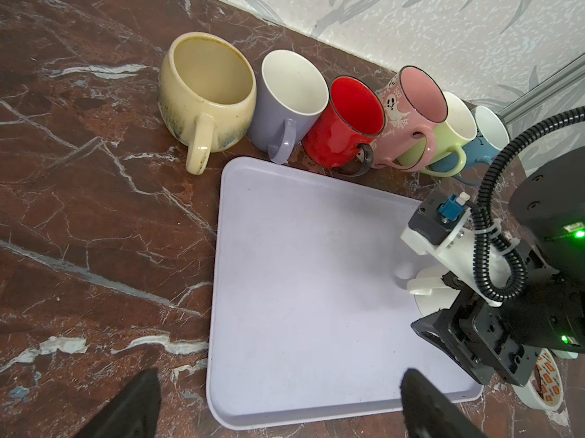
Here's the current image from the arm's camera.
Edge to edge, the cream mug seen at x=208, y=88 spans 4.1 in.
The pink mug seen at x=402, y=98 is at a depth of 14.2 in.
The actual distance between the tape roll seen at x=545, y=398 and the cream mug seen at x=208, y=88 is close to 25.2 in.
